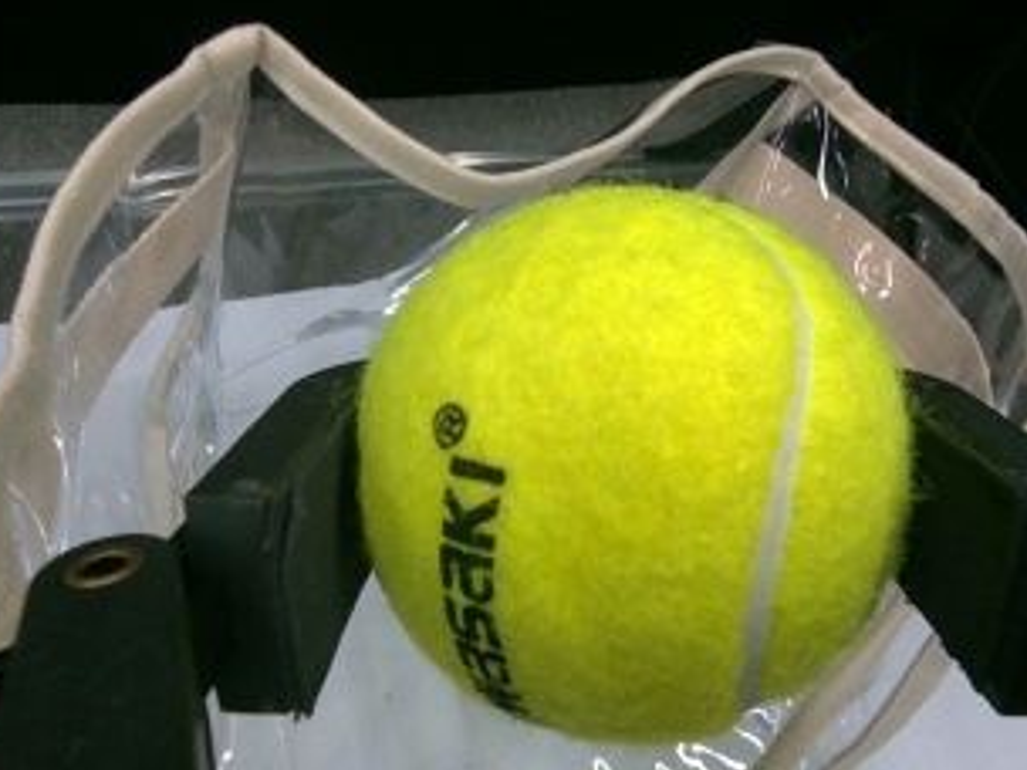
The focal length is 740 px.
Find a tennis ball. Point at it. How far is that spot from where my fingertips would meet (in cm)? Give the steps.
Where the fingertips would meet: at (614, 410), depth ≈ 11.2 cm
Tennis ball: at (633, 423), depth ≈ 6.5 cm
Ahead = object depth − fingertip depth = 6.5 − 11.2 = -4.7 cm
Right of the fingertips ≈ -0.2 cm
Down from the fingertips ≈ -0.2 cm
Distance = √(ahead² + right² + down²) = √((-4.7)² + (-0.2)² + (-0.2)²) = 4.7 cm
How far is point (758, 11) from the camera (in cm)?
123.9
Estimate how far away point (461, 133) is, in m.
1.193
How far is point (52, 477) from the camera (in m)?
0.130
